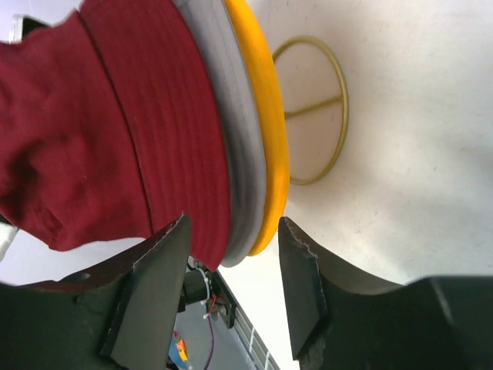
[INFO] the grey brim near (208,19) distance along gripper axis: 2.9 in.
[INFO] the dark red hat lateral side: Left.
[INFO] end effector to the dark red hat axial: 1.7 in.
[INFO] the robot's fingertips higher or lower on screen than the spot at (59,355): Higher.
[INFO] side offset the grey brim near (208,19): 0.5 in to the left.
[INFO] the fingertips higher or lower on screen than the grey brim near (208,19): Lower.
